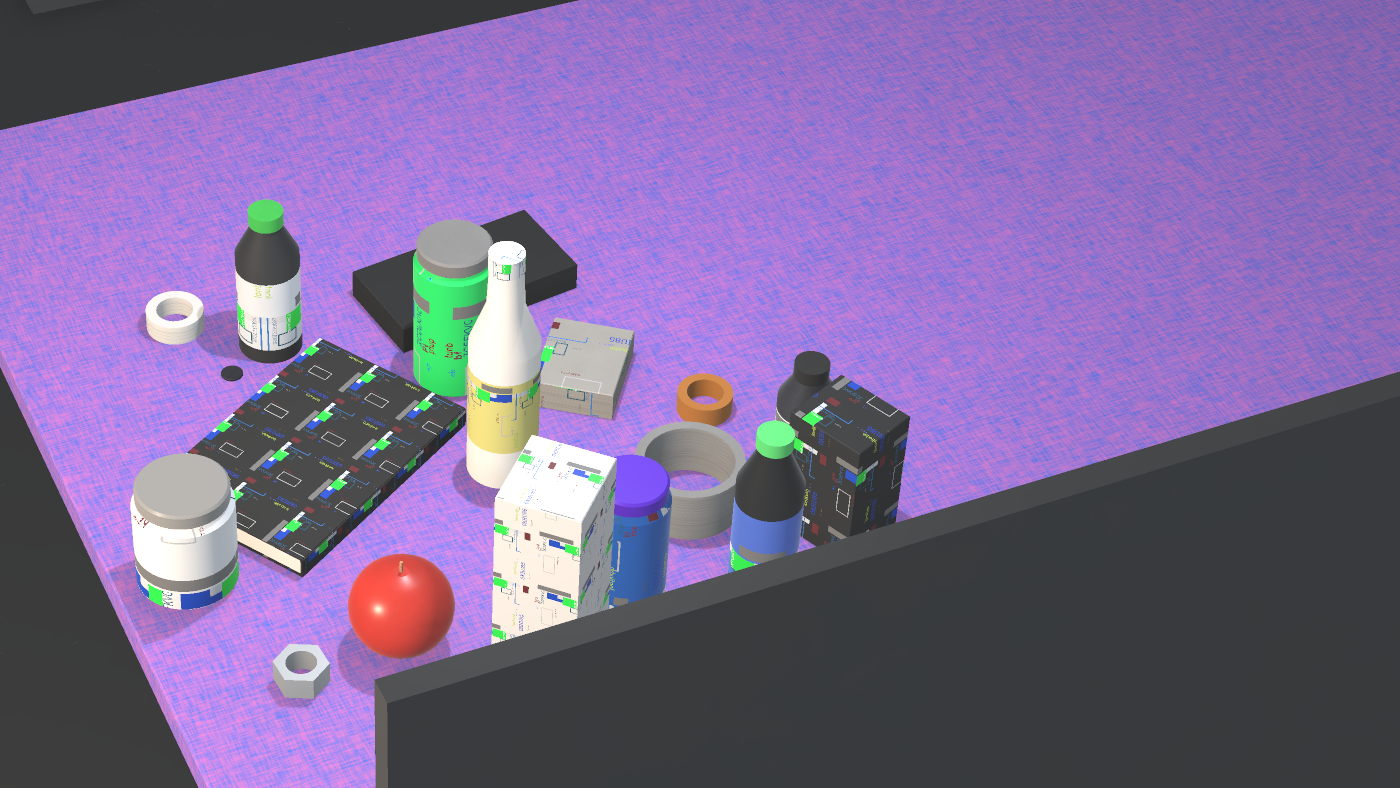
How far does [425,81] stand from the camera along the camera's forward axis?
3.096 metres

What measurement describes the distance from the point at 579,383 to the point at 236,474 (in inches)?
12.03

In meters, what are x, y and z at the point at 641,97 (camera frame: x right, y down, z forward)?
(-0.057, -0.287, 3.097)

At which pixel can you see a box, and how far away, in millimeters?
(848, 460), 2562 millimeters

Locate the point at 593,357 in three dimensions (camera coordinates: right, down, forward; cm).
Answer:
(-9.2, -3.2, 276.5)

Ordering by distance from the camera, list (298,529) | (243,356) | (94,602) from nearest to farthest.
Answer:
(298,529), (243,356), (94,602)

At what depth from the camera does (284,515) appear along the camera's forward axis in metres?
2.610

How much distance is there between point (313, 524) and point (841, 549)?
78.4 centimetres

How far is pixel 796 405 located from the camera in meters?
2.641

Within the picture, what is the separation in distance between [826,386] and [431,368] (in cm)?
35.7

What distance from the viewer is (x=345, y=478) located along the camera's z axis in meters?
2.647

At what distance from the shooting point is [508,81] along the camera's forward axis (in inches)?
122.19

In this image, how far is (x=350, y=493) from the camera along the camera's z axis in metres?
2.634

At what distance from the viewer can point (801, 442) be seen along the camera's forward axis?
2592 mm

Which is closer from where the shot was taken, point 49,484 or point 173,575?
point 173,575

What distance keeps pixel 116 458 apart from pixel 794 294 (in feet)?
2.064

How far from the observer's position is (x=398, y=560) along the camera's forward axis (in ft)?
8.202

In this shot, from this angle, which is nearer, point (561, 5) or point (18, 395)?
point (18, 395)
